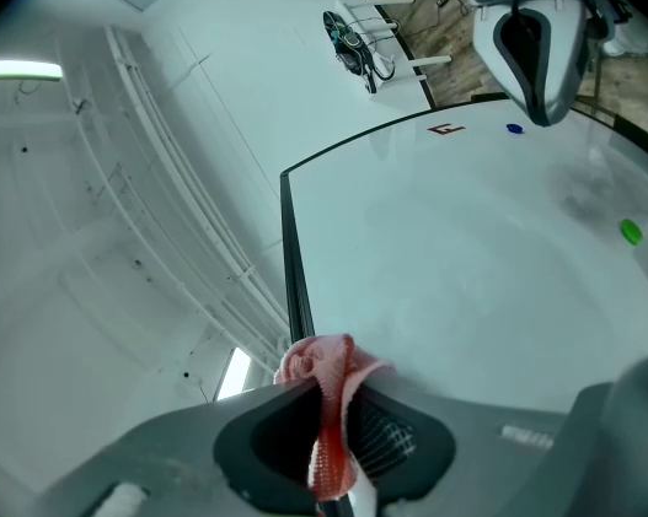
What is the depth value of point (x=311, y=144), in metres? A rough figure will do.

Close to 1.82 metres.

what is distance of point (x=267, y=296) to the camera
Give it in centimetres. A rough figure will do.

I'd say 208 centimetres.

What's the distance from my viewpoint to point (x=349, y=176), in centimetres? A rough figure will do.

Looks like 26 centimetres.

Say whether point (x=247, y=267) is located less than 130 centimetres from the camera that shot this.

nope

